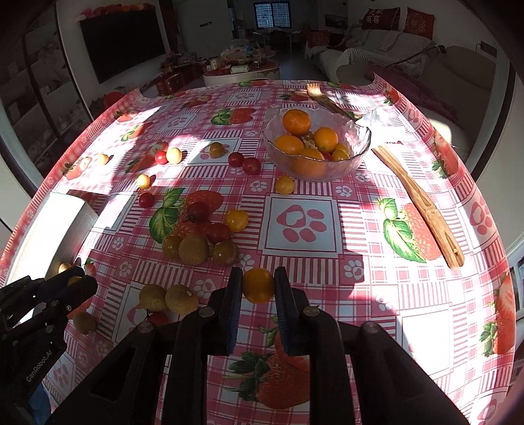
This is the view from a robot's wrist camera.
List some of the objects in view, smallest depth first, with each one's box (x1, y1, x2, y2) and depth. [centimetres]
1. red cherry tomato: [207, 223, 231, 245]; 17.4 cm
2. yellow cherry tomato: [226, 210, 249, 233]; 18.0 cm
3. red cherry tomato: [187, 201, 210, 223]; 19.2 cm
4. clear glass bowl: [263, 107, 371, 182]; 21.4 cm
5. red cherry tomato: [138, 192, 156, 208]; 21.7 cm
6. red cherry tomato: [242, 157, 261, 175]; 22.5 cm
7. red cherry tomato: [228, 152, 244, 167]; 23.8 cm
8. red cherry tomato: [155, 150, 168, 165]; 26.6 cm

